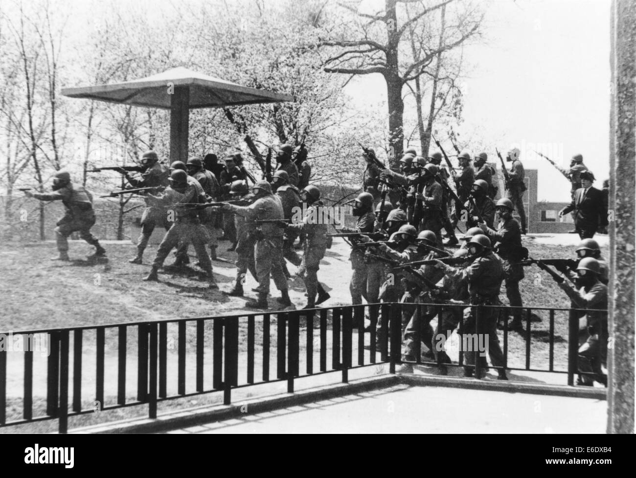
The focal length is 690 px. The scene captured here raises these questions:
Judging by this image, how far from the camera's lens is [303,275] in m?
11.7

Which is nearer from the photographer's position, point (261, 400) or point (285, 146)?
point (261, 400)

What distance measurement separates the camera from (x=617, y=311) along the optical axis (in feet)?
17.3

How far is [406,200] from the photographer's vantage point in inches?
508

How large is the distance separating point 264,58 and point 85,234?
11.7 meters

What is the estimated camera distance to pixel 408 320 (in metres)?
9.52

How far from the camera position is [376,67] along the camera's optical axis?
23.0 meters

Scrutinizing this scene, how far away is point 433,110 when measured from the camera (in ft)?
88.1

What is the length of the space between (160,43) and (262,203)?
41.8ft

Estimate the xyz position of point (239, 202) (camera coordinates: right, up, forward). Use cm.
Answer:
(-158, 73, 1379)

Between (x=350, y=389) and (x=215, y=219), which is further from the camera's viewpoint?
(x=215, y=219)

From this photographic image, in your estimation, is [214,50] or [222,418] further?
[214,50]

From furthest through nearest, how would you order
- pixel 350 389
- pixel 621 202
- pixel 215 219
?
pixel 215 219
pixel 350 389
pixel 621 202

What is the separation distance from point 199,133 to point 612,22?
1740 centimetres

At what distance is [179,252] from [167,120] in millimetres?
10954

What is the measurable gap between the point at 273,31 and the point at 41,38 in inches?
305

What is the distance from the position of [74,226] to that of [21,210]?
21.3 ft

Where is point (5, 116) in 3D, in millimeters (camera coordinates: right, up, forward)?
(-7482, 2923, 16406)

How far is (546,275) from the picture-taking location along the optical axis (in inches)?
564

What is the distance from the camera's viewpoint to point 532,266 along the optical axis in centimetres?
1509

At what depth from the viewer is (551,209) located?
38.1m

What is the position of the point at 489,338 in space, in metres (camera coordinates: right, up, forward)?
(2.07, -1.20, 8.29)

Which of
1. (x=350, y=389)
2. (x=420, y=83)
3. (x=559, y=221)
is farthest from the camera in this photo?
(x=559, y=221)
